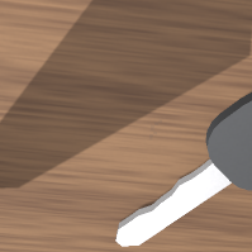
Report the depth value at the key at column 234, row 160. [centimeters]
Somewhere near 9.2cm.

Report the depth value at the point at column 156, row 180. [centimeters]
Somewhere near 10.0cm.

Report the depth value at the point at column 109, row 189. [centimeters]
Somewhere near 10.2cm.

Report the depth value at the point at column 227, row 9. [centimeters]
Somewhere near 8.0cm.

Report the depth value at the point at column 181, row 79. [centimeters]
Somewhere near 8.7cm.

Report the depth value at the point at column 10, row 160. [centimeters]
Somewhere near 9.9cm.

